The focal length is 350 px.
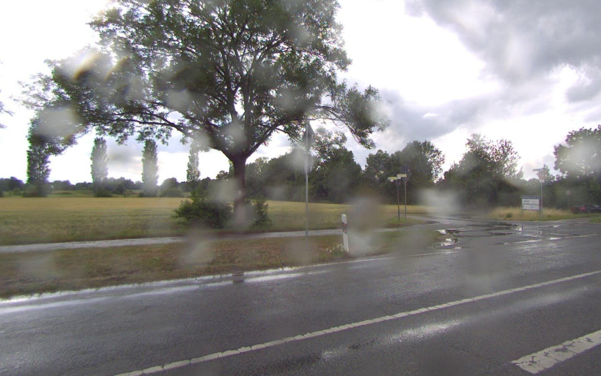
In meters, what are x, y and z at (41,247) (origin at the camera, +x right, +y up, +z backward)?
(-7.66, -1.69, -10.67)

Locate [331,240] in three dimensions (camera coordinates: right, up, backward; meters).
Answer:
(1.05, -1.67, -11.63)

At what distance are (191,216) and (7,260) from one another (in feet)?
24.4

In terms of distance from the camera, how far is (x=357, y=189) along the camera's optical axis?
79.4 metres

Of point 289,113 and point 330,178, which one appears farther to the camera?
point 330,178

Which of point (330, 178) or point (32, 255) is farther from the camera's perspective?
point (330, 178)

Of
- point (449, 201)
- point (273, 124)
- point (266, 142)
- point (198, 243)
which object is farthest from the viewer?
point (449, 201)

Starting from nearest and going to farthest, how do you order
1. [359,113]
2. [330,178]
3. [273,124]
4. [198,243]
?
1. [198,243]
2. [359,113]
3. [273,124]
4. [330,178]

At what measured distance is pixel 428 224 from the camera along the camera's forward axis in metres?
17.8

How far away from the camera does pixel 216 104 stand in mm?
15264

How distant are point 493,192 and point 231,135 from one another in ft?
147

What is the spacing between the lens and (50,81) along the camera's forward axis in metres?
14.1

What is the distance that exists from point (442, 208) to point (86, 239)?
42.6 metres

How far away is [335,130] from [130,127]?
11495mm

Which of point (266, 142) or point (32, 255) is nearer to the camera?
point (32, 255)

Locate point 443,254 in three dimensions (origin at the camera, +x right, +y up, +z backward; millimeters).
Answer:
(3678, -1645, -8822)

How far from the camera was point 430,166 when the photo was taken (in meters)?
61.9

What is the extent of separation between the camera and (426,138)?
204ft

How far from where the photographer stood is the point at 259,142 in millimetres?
16486

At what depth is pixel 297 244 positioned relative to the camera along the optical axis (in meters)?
10.9

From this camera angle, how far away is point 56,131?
12.7m

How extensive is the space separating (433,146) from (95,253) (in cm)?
5785

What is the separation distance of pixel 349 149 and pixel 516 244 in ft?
210
